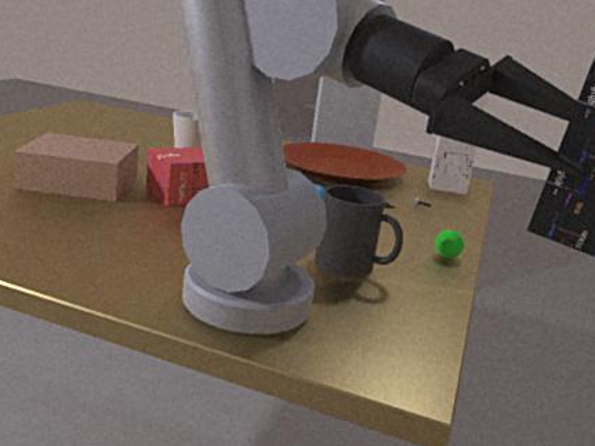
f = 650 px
In this image, is the mug @ (x=354, y=232) over 110 centimetres away from the camera? (Y/N) -> N.
The mug @ (x=354, y=232) from the ball @ (x=449, y=243), distance? No need to be exact. Write numbers in words. -> Eighteen centimetres.
If you measured straight from the surface at (x=456, y=234) to the box @ (x=76, y=166) with a ruler, what would you get? No need to be exact. Write numbers in words. -> Fifty-six centimetres.
Depth estimate for the surface at (x=294, y=158), please. No need to be exact. Write numbers in words. -> One hundred thirty-four centimetres.
Kindly provide the distance between the surface at (x=276, y=82) and the surface at (x=203, y=167). No need to be exact. Write numbers in words. -> One hundred fifty centimetres.
What distance is the box @ (x=76, y=166) from the camera at? No need to be exact. Write numbers in words. -> Ninety-six centimetres.
What's the depth of the ball @ (x=449, y=243) in this frame? No need to be exact. Write numbers in words. -> Ninety-two centimetres.
The surface at (x=203, y=167) is how far from the camera? No need to be exact. Write numbers in words. -> One hundred centimetres.
